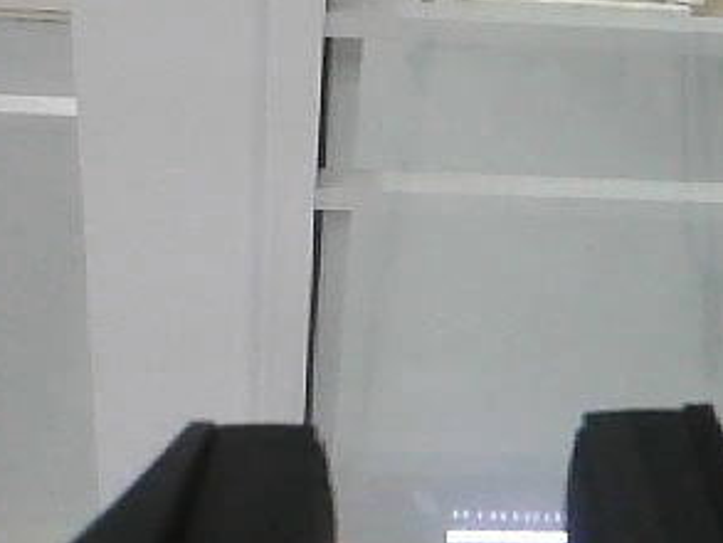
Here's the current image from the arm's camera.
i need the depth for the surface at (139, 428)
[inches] 18.4 in
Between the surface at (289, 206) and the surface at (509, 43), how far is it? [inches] 3.6 in
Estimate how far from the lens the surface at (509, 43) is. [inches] 15.5 in
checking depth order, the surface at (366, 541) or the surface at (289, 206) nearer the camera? The surface at (289, 206)
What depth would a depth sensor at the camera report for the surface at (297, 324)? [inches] 17.3 in
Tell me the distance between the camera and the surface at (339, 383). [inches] 18.4 in
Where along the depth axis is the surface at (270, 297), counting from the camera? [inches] 17.1 in
